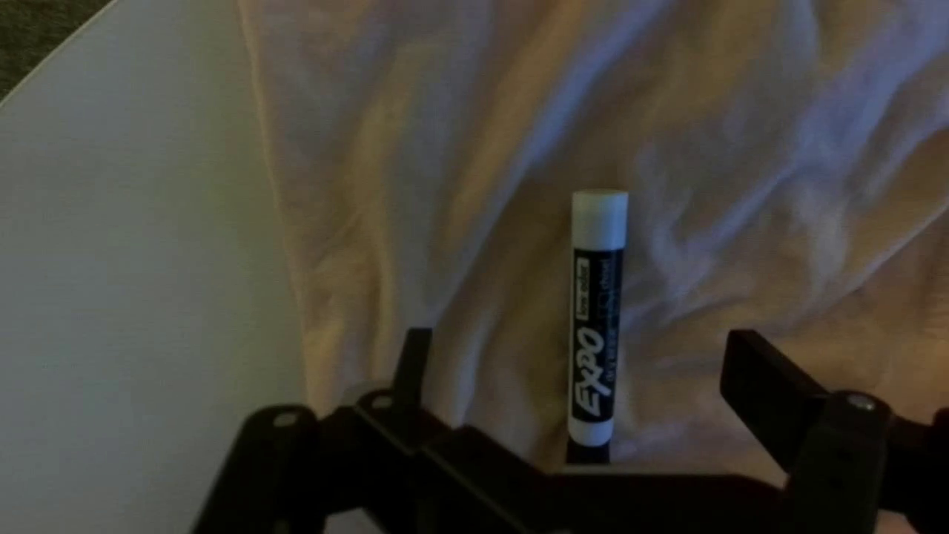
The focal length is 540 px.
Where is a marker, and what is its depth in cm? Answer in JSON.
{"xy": [597, 225], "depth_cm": 18.5}
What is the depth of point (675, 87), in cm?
18.3
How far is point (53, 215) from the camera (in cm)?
24.3
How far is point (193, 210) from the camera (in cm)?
23.0
